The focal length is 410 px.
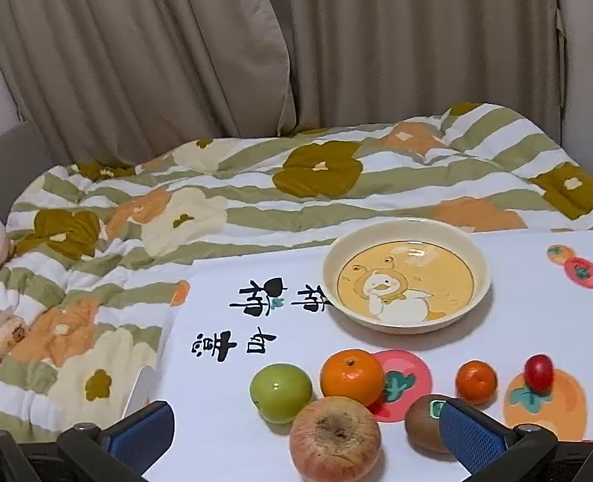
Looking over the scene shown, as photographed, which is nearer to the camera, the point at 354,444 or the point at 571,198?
the point at 354,444

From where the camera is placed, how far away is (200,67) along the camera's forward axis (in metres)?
1.359

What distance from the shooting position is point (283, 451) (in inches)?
12.90

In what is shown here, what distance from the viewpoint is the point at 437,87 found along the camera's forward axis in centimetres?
141.2

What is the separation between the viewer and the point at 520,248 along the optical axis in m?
0.500

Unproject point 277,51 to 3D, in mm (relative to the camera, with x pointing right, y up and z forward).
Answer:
(-63, 608, 1224)

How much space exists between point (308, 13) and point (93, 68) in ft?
2.747

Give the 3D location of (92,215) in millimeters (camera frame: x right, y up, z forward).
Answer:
(-641, 101, 1195)

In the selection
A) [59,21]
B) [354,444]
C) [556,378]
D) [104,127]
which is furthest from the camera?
[104,127]

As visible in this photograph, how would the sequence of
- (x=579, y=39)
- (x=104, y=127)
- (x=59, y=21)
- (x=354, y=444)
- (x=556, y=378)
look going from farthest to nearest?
(x=104, y=127)
(x=59, y=21)
(x=579, y=39)
(x=556, y=378)
(x=354, y=444)

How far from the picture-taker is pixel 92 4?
1231mm

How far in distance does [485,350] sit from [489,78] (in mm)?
1354

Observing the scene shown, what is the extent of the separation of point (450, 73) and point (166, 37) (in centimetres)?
102.3

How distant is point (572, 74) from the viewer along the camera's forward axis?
1183mm

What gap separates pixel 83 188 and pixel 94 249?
377 mm

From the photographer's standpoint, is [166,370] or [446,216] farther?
[446,216]

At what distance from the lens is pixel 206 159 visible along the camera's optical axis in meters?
1.417

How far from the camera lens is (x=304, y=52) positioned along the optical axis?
131.2 cm

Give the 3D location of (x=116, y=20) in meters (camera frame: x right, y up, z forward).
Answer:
(-0.648, 0.837, 1.261)

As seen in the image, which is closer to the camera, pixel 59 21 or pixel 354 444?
pixel 354 444

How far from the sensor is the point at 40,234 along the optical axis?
1.100 meters

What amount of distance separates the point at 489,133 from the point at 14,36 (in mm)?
1822

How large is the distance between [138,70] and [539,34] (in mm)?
1474
